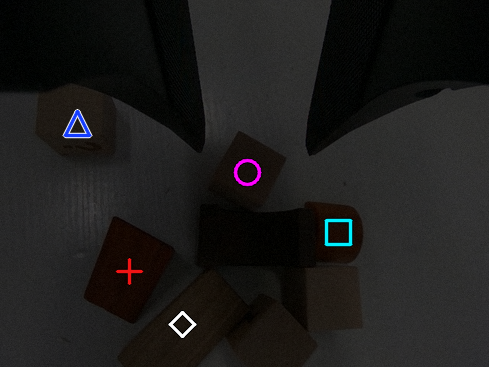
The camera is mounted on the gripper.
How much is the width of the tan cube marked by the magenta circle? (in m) 0.030 m
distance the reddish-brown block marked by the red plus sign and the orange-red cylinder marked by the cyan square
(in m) 0.111 m
